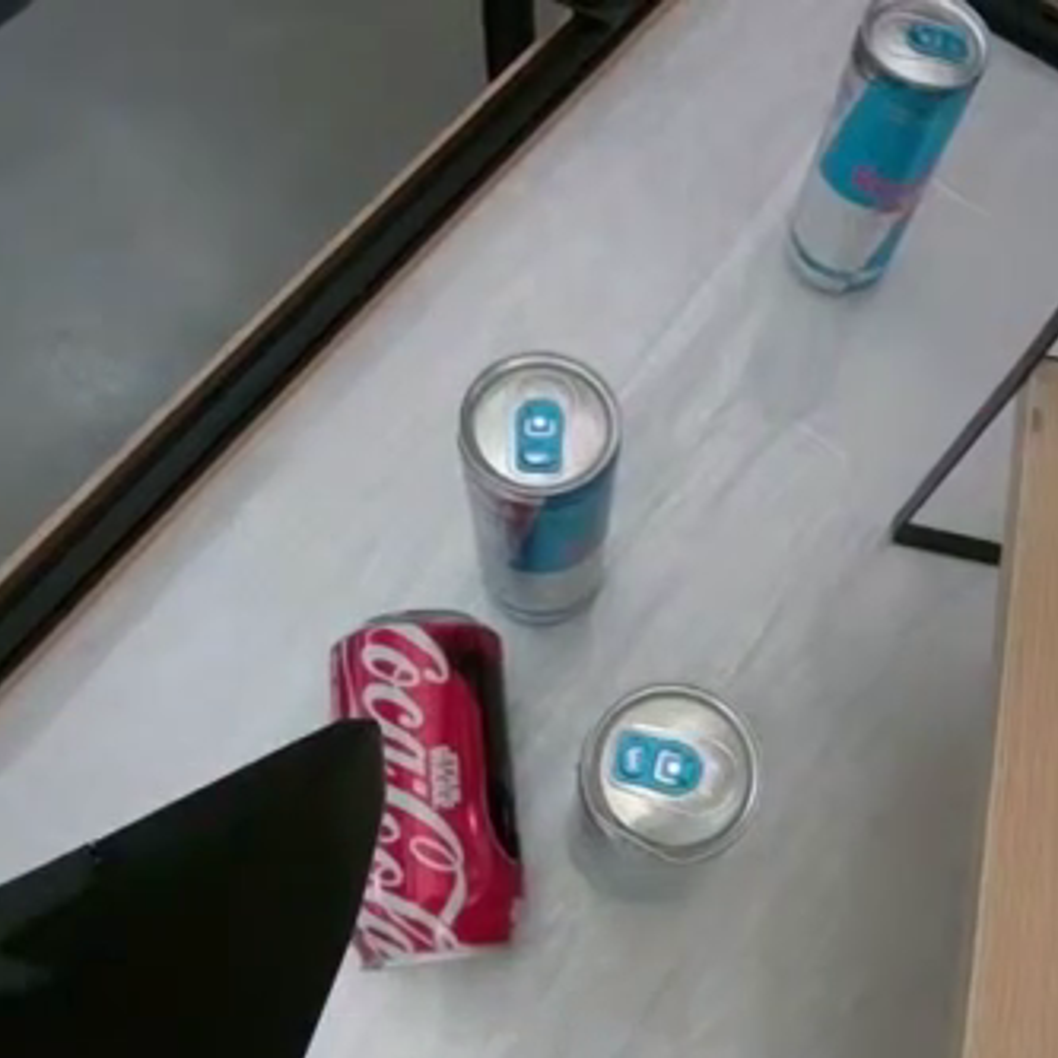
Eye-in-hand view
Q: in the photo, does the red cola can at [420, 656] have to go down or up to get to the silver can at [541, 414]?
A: Up
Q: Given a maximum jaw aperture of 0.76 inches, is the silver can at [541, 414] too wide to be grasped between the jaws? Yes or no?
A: Yes
